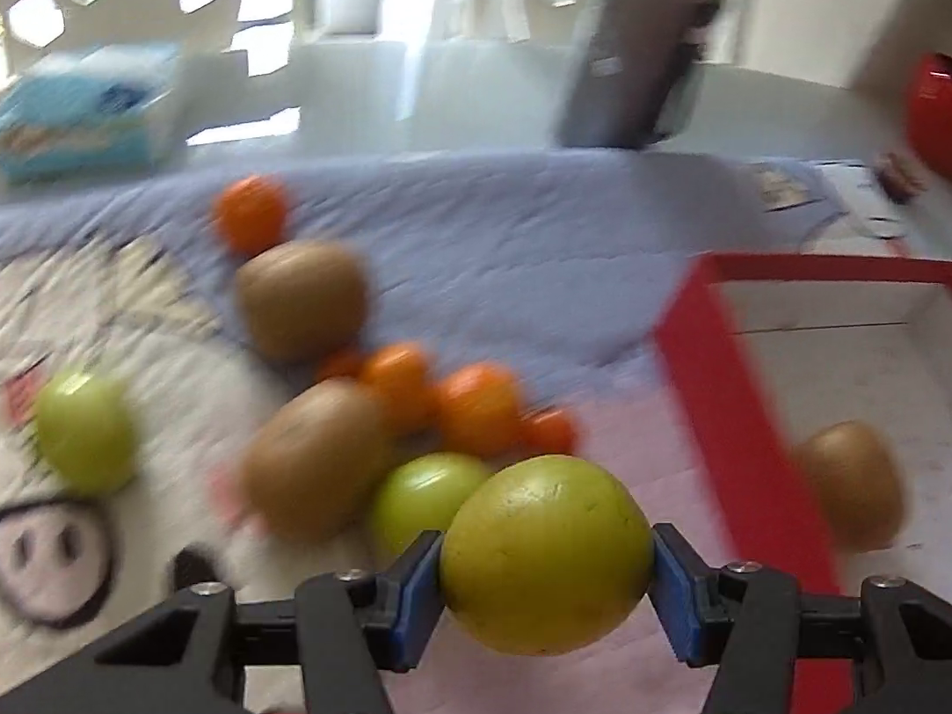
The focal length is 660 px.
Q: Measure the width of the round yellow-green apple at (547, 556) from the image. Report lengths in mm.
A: 45 millimetres.
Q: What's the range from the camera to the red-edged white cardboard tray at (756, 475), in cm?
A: 27 centimetres.
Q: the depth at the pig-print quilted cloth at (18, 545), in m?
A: 0.21 metres.
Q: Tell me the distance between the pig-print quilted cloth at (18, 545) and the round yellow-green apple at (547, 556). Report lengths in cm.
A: 24 centimetres.
